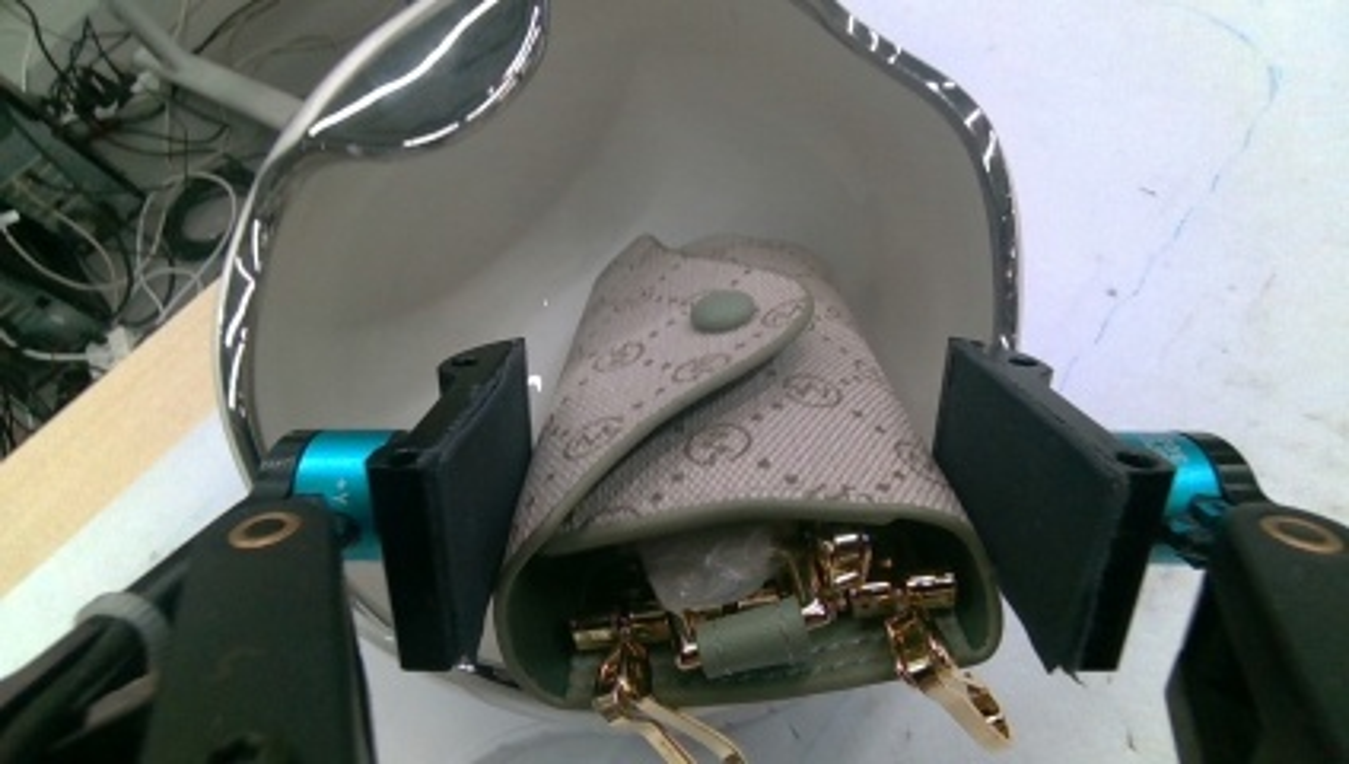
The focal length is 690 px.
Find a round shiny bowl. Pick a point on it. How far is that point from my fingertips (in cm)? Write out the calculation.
Where the fingertips would meet: at (733, 428), depth ≈ 11.4 cm
Round shiny bowl: at (526, 132), depth ≈ 14.0 cm
Forward = object depth - fingertip depth = 14.0 - 11.4 = 2.6 cm
Right of the fingertips ≈ -4.0 cm
Down from the fingertips ≈ -5.8 cm
Straight-line distance = sqrt(forward^2 + right^2 + down^2) = sqrt(2.6^2 + (-4.0)^2 + (-5.8)^2) = 7.5 cm
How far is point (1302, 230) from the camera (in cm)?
19.2
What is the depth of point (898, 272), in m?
0.127
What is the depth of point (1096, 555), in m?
0.068
